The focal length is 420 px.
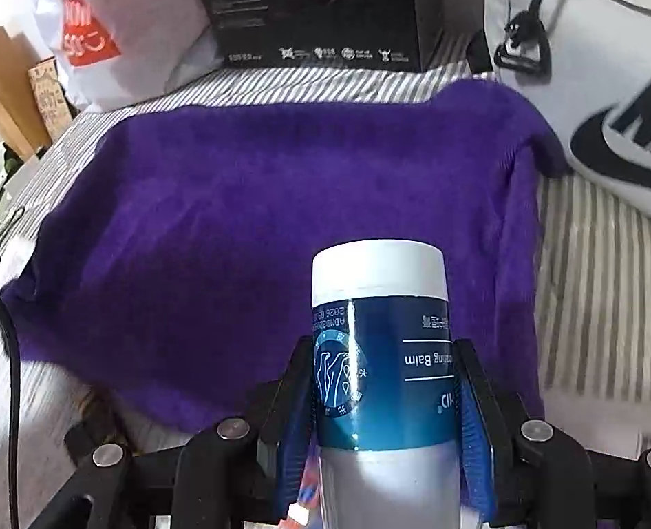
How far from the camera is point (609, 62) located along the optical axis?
0.158m

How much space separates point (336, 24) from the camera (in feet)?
1.046

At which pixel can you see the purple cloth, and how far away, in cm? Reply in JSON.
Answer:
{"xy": [266, 213], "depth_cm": 27.0}

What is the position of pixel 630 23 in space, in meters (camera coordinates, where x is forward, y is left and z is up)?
(0.141, -0.143, 0.117)

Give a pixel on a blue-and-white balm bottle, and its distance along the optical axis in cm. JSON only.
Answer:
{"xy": [386, 392], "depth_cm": 8.8}

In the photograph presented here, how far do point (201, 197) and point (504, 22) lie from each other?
0.233m

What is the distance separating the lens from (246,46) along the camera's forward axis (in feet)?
1.235

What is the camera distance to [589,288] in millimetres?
192

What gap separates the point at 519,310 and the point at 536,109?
0.419ft

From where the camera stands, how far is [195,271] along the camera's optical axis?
0.848ft

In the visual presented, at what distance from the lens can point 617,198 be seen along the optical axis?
0.216 m

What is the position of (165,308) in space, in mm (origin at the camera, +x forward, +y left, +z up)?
(248, 99, -27)

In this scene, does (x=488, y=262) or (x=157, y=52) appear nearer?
(x=488, y=262)

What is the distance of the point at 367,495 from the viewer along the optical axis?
80mm

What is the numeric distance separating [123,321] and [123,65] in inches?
10.40

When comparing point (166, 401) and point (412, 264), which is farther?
point (166, 401)

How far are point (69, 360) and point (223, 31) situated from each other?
325mm

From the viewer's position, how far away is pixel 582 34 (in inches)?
6.39
